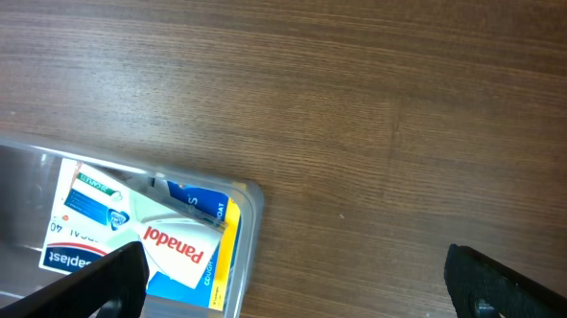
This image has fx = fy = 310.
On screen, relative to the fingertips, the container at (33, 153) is higher.
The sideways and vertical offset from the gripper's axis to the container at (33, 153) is 0.274 meters to the left and 0.066 meters down.
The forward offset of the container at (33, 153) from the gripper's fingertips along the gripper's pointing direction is 0.204 meters.
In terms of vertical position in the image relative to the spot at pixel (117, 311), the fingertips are further up.
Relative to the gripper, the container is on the left.
